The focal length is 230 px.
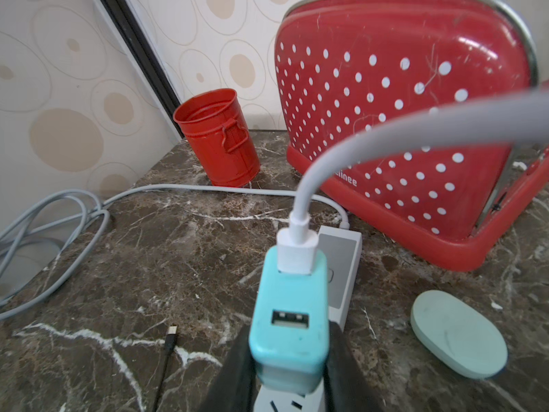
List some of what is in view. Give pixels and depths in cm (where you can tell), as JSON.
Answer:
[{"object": "teal charger block", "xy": [290, 321], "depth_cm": 7.7}, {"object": "white cable", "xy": [299, 214]}]

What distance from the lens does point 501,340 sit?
5.83 inches

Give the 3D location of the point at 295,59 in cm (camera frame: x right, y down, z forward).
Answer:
(2.2, -13.8, 23.1)

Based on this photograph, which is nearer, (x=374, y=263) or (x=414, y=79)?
(x=414, y=79)

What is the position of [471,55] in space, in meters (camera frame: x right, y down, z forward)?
(0.104, -0.074, 0.114)

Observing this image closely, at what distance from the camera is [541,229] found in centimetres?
20.8

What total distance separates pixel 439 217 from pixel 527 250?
0.358 ft

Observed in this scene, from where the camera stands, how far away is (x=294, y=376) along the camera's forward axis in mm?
75

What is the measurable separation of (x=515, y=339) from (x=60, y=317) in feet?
1.55

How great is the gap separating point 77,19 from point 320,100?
1.636ft

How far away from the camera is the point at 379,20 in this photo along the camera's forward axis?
0.15 m

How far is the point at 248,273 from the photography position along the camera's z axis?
0.27 meters

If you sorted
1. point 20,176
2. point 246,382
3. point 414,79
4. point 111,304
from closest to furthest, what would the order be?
point 246,382 < point 414,79 < point 111,304 < point 20,176

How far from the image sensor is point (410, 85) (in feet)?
0.47

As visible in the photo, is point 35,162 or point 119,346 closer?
point 119,346

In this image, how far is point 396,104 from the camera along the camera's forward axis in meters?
0.16

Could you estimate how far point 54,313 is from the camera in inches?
12.29

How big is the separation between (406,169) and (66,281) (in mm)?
452
